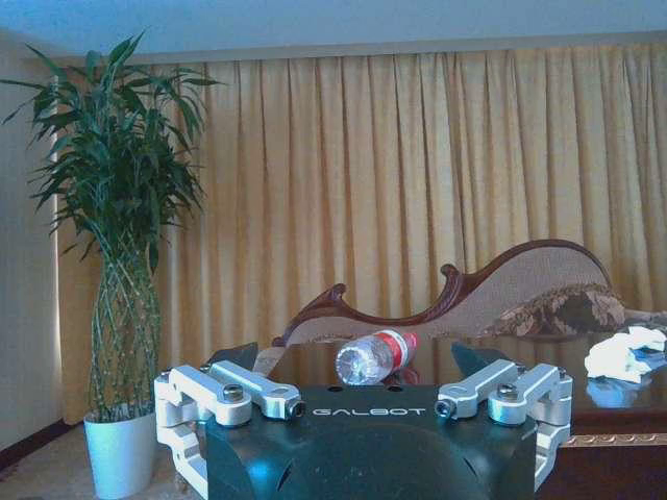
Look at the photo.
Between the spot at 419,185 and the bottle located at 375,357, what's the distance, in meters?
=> 2.14 m.
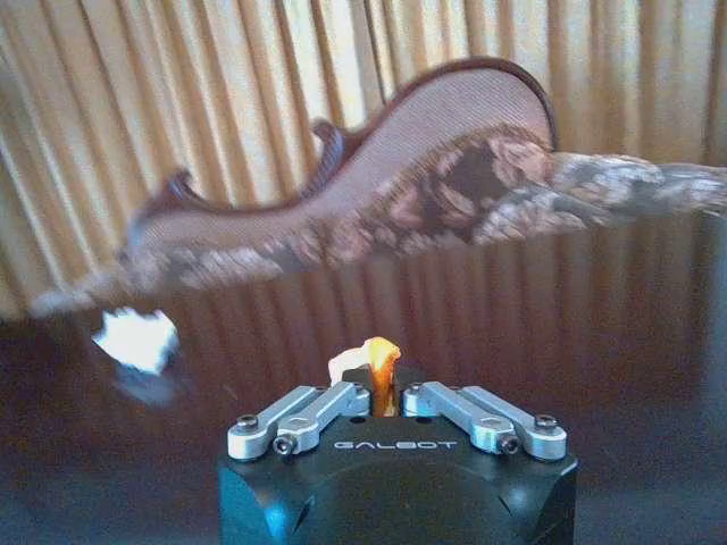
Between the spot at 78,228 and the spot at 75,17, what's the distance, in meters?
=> 0.97 m.
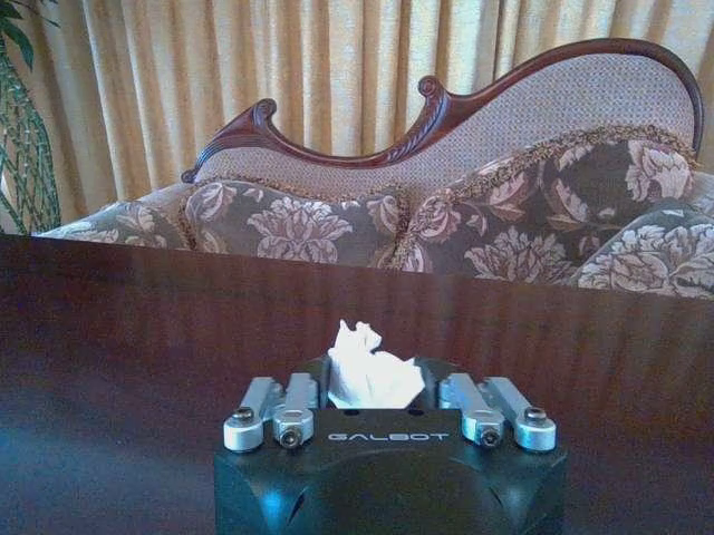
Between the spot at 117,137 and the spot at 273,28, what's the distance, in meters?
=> 0.98 m.
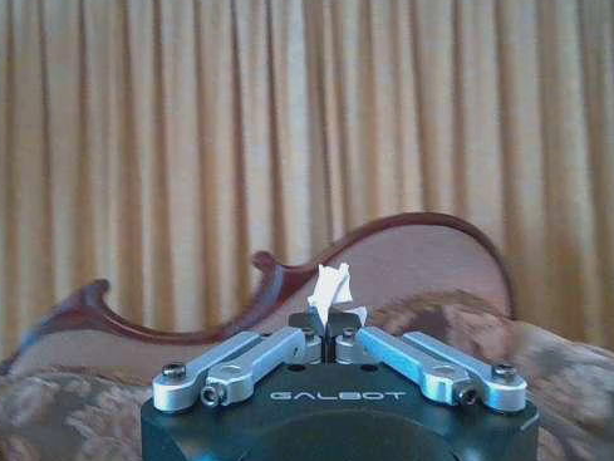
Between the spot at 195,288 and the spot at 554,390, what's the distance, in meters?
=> 1.47 m.
